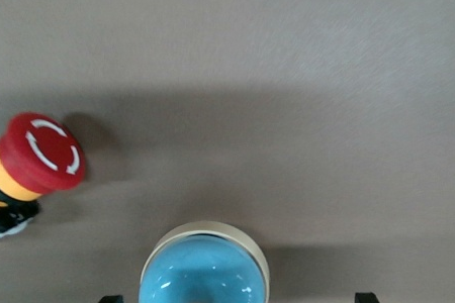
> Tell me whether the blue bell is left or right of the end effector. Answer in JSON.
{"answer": "left"}
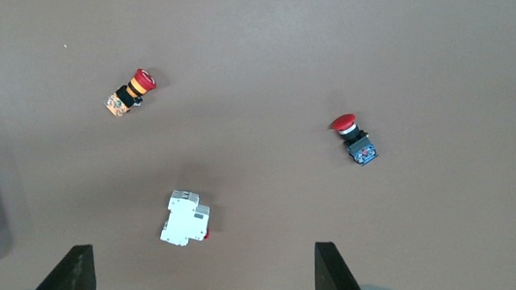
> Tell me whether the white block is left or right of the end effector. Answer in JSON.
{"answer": "left"}
